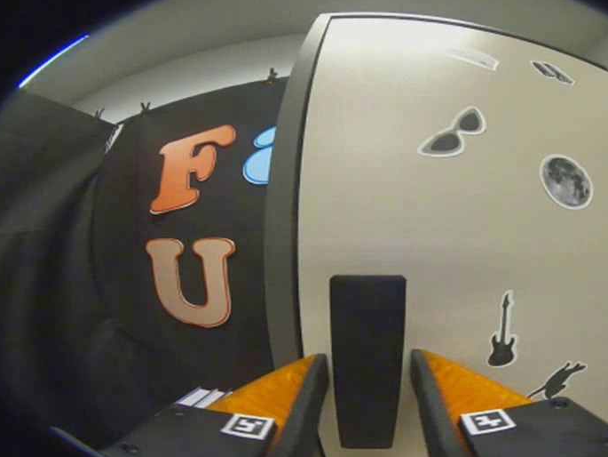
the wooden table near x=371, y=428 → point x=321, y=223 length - Not in frame.
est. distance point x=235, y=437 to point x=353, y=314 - 0.099m.
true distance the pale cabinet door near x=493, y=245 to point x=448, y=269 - 0.031m.
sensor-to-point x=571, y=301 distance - 0.120m.
